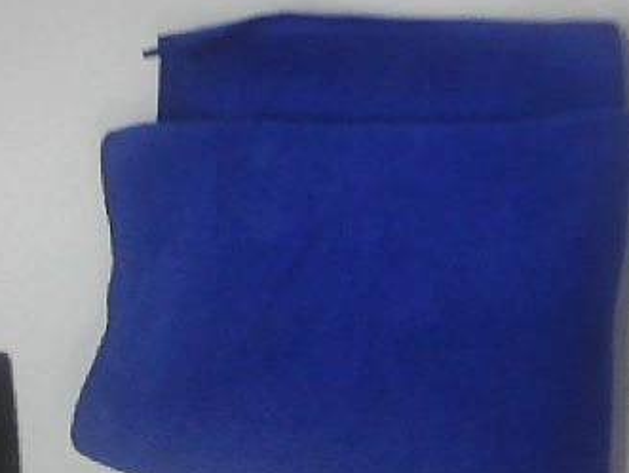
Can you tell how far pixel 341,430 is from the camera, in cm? Roughly 31.3 cm
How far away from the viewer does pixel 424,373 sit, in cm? Roughly 30.6 cm
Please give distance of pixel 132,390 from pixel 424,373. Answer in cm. Roughly 10.5 cm
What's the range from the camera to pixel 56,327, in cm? Roughly 36.7 cm
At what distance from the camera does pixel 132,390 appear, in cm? Roughly 34.1 cm
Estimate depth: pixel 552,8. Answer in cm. Roughly 31.1 cm
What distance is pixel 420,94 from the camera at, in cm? Roughly 31.9 cm
